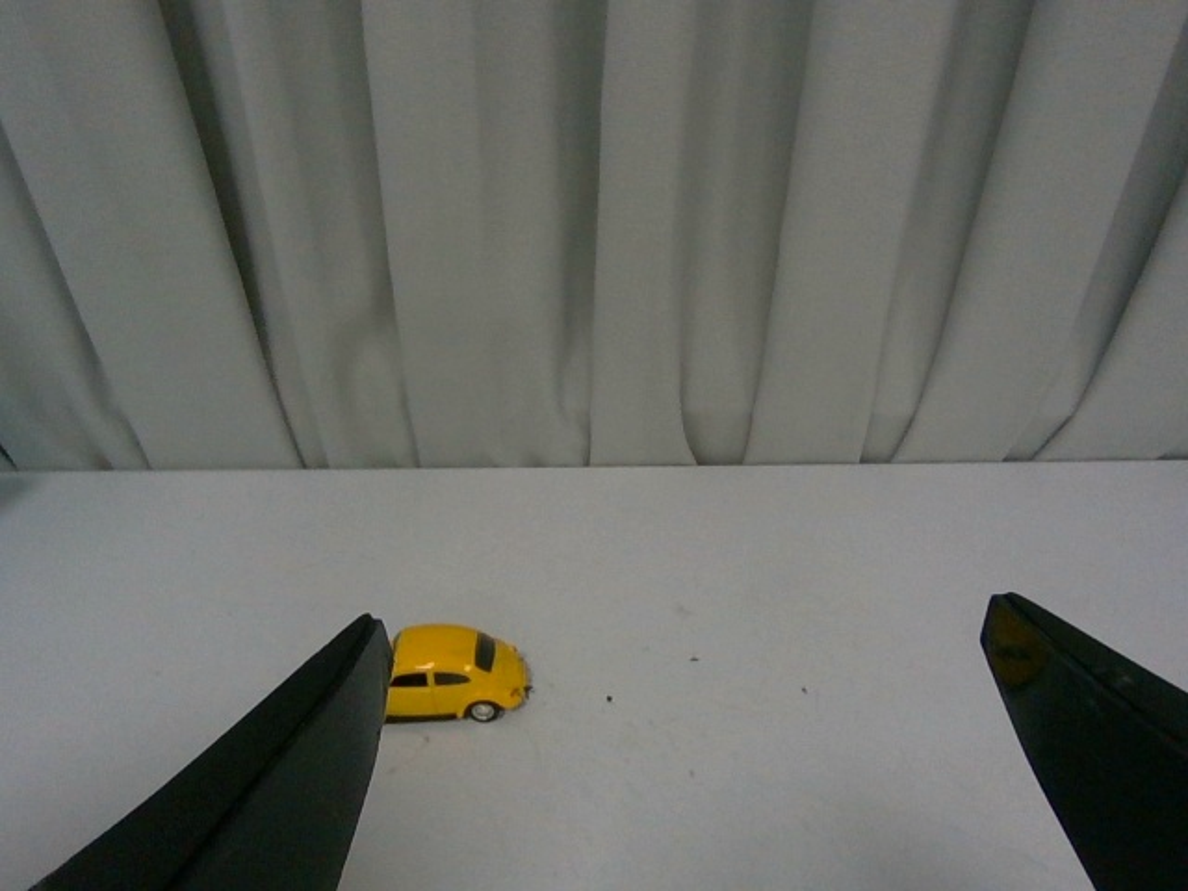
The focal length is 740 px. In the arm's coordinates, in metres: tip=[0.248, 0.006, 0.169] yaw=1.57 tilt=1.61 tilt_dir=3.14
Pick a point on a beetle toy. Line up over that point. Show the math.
Beetle toy: pixel (455, 674)
Where the gripper would land: below the picture
Gap right in the picture ~ -0.079 m
Gap up in the picture ~ 0.190 m
Picture right, in the arm's axes = (cos(yaw), sin(yaw)) = (cos(1.57), sin(1.57)) = (0.001, 1.000)
Picture up, in the arm's axes = (-sin(yaw), cos(yaw)) = (-1.000, 0.001)
Move = gap right * picture right + gap up * picture up = -0.079 * (0.001, 1.000) + 0.190 * (-1.000, 0.001) = (-0.190, -0.079) m
Goal = tip + move = (0.248, 0.006) + (-0.190, -0.079) = (0.058, -0.073) m
Length of the move = sqrt((-0.190)**2 + (-0.079)**2) = 0.206 m
Already lined up (within 0.02 m)? 0.206 >= 0.02, so no
